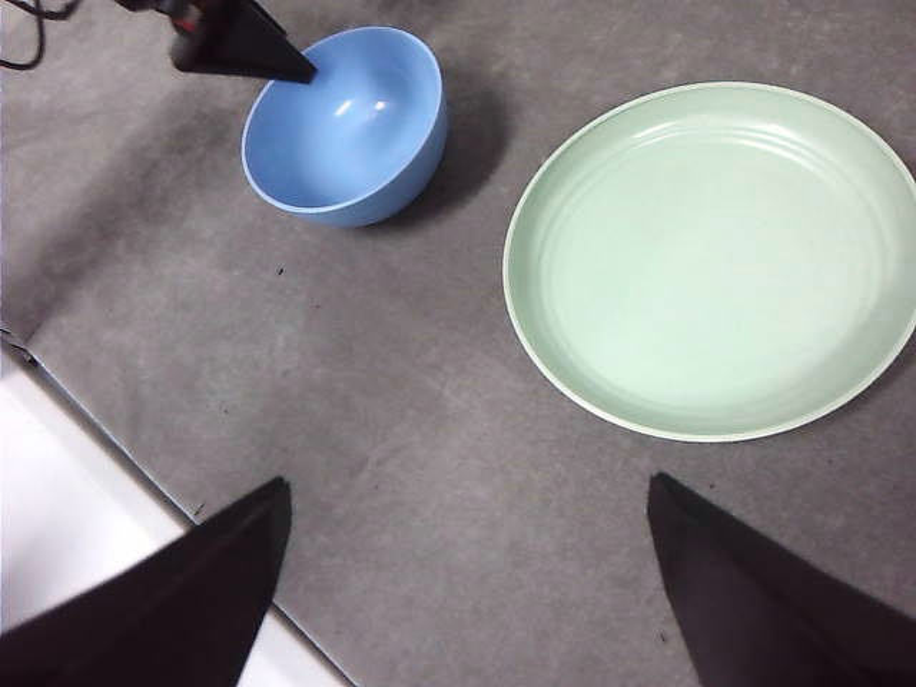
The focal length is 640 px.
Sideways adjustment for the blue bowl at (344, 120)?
8.7 cm left.

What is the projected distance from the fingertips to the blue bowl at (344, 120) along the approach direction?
37.0 cm.

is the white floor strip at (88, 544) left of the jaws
Yes.

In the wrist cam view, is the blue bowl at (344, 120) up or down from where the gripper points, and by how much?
5.3 cm up.

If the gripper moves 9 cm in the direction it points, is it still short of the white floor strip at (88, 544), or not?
Yes.

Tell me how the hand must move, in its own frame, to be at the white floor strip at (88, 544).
23.3 cm left; 18.6 cm down; 21.9 cm forward.

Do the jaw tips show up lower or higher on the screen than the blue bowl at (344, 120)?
Lower.

